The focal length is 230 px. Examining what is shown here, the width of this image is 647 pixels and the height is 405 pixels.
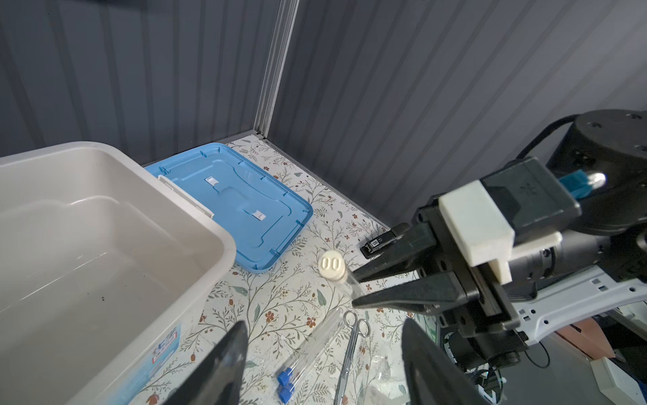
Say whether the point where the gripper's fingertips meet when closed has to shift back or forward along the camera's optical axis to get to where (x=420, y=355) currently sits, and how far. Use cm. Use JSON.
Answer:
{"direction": "back", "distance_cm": 1.8}

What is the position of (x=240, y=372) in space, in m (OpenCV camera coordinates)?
(-0.032, 0.060, 0.086)

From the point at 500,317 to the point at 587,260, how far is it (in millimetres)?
94

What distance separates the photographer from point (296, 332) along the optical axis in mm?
389

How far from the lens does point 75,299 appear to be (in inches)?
11.88

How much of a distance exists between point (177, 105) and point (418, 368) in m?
0.626

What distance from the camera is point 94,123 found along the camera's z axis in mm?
401

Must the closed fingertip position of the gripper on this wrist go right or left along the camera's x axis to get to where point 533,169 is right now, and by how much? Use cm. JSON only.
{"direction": "right", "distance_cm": 9.7}

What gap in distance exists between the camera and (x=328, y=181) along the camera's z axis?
2.669 feet

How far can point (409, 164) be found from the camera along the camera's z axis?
66.1 centimetres

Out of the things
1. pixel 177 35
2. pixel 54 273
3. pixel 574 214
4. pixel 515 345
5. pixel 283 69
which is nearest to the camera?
pixel 574 214

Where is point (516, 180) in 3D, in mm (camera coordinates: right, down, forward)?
(89, -9, 105)

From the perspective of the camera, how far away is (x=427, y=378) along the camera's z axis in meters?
0.072

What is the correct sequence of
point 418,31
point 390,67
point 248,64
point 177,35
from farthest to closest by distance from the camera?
1. point 248,64
2. point 390,67
3. point 418,31
4. point 177,35

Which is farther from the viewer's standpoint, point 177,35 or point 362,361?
point 177,35

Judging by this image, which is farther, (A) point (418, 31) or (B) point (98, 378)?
(A) point (418, 31)

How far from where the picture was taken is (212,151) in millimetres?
606

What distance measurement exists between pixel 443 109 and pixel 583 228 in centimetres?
48.9

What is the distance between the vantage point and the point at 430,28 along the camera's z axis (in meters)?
0.515

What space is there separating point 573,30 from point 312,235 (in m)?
0.638

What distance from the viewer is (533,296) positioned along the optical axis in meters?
0.370

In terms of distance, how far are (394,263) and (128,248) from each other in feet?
1.290

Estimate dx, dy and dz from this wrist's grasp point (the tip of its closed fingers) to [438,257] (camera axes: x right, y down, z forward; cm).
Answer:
(9.2, -1.0, 8.5)

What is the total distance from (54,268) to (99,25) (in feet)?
1.087

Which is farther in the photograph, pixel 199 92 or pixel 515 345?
pixel 199 92

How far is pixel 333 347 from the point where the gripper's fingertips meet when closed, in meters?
0.355

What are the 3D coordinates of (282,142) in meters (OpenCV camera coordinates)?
(-0.151, -0.203, 0.831)
